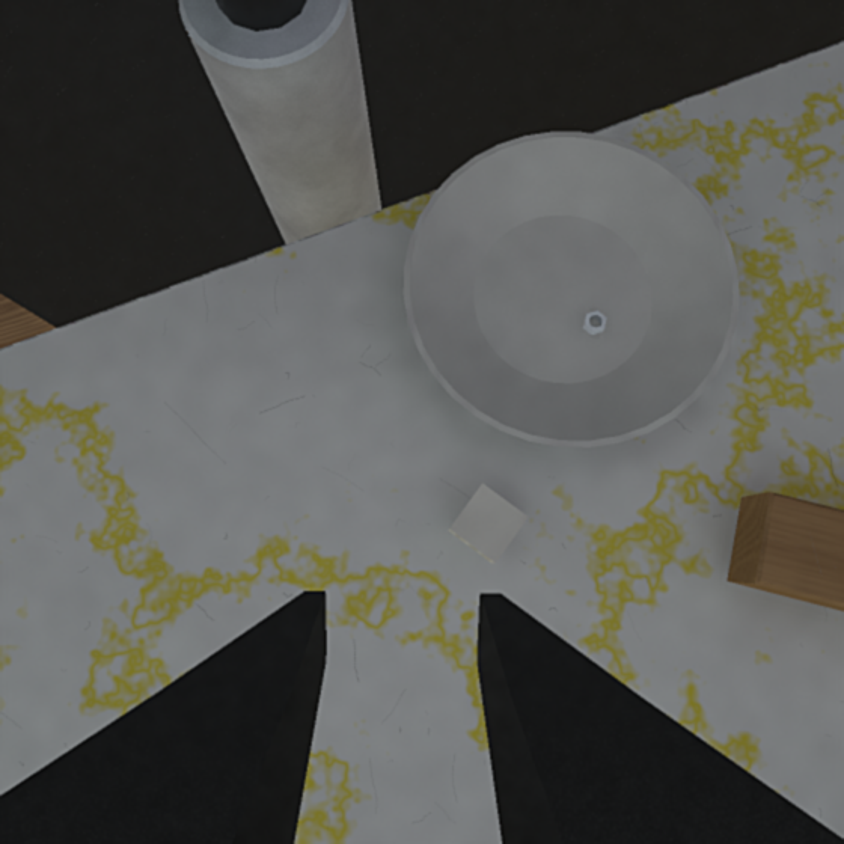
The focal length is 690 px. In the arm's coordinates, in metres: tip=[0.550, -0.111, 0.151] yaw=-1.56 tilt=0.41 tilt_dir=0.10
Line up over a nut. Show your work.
Nut: at (597, 317)
Going straight down, the gripper lands at: (418, 588)
Offset right in the picture ≈ 0.086 m
Offset up in the picture ≈ 0.130 m
Picture right, in the arm's axes = (cos(yaw), sin(yaw)) = (cos(-1.56), sin(-1.56)) = (0.011, -1.000)
Picture up, in the arm's axes = (-sin(yaw), cos(yaw)) = (1.000, 0.011)
Move = offset right × picture right + offset up × picture up = 0.086 × (0.011, -1.000) + 0.130 × (1.000, 0.011) = (0.131, -0.085) m
Target = tip + move = (0.550, -0.111) + (0.131, -0.085) = (0.681, -0.196) m
Length of the move = √(0.131² + (-0.085)²) = 0.156 m
Lined up already (within 0.02 m)? 0.156 ≥ 0.02, so no
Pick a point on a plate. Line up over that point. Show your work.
Plate: at (558, 266)
Going straight down, the gripper lands at: (418, 588)
Offset right in the picture ≈ 0.069 m
Offset up in the picture ≈ 0.158 m
Picture right, in the arm's axes = (cos(yaw), sin(yaw)) = (cos(-1.56), sin(-1.56)) = (0.011, -1.000)
Picture up, in the arm's axes = (-sin(yaw), cos(yaw)) = (1.000, 0.011)
Move = offset right × picture right + offset up × picture up = 0.069 × (0.011, -1.000) + 0.158 × (1.000, 0.011) = (0.159, -0.067) m
Target = tip + move = (0.550, -0.111) + (0.159, -0.067) = (0.709, -0.178) m
Length of the move = √(0.159² + (-0.067)²) = 0.173 m
Lined up already (within 0.02 m)? 0.173 ≥ 0.02, so no
